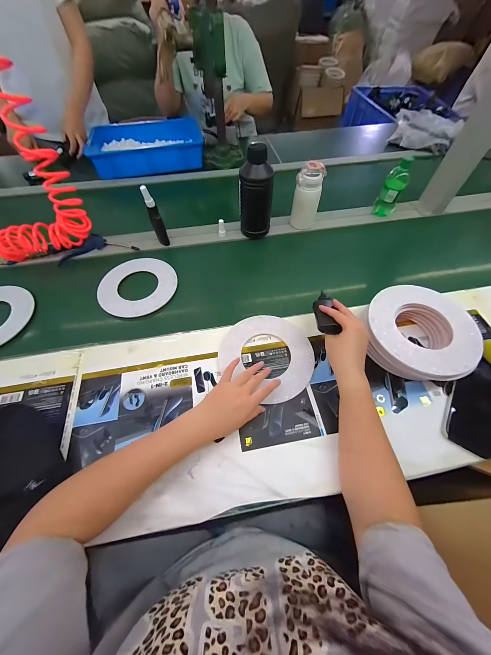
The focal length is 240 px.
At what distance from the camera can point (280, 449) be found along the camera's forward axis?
1.361 ft

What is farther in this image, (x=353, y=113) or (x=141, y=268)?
(x=353, y=113)

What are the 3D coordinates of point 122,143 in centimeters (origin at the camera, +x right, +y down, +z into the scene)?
(-49.7, -74.6, 97.2)

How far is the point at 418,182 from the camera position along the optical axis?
108.4 cm

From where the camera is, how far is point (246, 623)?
241mm

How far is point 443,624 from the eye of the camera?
212 mm

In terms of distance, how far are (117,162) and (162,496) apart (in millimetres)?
1046

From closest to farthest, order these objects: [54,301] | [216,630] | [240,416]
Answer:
[216,630]
[240,416]
[54,301]

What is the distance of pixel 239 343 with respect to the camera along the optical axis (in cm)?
51.2

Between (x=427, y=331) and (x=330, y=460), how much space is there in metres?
0.353

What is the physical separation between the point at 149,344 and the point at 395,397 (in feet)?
1.669

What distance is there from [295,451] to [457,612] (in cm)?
22.7

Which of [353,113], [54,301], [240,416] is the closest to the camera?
[240,416]

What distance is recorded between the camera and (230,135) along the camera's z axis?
0.933 m

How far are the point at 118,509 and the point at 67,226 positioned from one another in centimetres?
65.6

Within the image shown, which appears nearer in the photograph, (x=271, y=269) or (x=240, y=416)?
(x=240, y=416)

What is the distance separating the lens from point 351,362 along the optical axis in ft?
1.316

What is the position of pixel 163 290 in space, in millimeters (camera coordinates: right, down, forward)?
(-205, -92, 598)

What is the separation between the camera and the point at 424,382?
1.567ft

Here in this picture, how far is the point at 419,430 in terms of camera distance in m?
0.420

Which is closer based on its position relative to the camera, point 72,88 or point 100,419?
point 100,419

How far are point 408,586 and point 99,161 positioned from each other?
1245 mm

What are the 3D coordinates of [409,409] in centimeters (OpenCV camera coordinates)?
(30.3, 15.2, 44.4)
